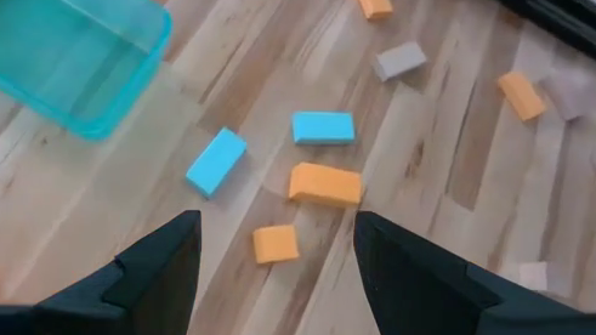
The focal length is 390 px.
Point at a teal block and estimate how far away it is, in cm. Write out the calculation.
Location: (215, 163)
Endpoints: (197, 187), (236, 135)
Size in pixels = √((236 - 197)² + (187 - 135)²) = 65 px
Physical size ≈ 6.2 cm
Distance = focal length · physical size / size in pixels = 390 · 6.2 / 65 = 37.2 cm
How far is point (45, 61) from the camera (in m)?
0.365
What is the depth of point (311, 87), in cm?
42.4
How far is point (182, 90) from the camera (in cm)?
39.0
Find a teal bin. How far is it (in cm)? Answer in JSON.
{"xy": [45, 27], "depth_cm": 37.4}
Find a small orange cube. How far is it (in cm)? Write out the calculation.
Location: (274, 238)
Endpoints: (255, 246), (296, 241)
Size in pixels = √((296 - 255)² + (246 - 241)²) = 41 px
Physical size ≈ 3.6 cm
Distance = focal length · physical size / size in pixels = 390 · 3.6 / 41 = 34.2 cm
